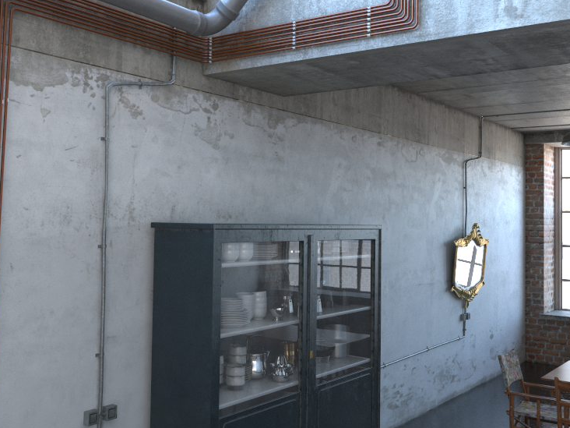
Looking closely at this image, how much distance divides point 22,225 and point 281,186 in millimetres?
2638

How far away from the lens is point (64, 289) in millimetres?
4210

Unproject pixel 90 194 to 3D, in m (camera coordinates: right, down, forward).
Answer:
(-1.24, -0.12, 4.37)

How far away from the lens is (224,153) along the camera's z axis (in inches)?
215

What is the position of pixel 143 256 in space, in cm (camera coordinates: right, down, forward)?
(-98, 29, 475)

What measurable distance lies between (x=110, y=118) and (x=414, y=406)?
220 inches

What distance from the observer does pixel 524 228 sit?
1203cm

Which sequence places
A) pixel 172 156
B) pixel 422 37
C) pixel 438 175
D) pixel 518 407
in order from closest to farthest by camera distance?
1. pixel 422 37
2. pixel 172 156
3. pixel 518 407
4. pixel 438 175

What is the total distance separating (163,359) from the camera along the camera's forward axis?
4.68 meters

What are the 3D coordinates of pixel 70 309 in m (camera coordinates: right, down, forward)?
(-1.33, 0.59, 4.25)

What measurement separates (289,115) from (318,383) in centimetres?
234

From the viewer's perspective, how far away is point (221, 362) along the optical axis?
4576 mm

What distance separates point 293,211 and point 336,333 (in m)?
1.17

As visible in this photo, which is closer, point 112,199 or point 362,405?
point 112,199

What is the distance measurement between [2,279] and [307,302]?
236 centimetres

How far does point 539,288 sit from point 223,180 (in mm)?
8197

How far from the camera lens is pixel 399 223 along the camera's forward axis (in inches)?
317

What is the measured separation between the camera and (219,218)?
5.42 m

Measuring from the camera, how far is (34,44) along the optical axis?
401 cm

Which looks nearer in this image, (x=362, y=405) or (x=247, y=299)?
(x=247, y=299)

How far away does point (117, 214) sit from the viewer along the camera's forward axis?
15.0 feet

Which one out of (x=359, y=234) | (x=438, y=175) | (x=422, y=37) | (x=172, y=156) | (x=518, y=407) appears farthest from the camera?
(x=438, y=175)

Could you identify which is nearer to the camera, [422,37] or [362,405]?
[422,37]
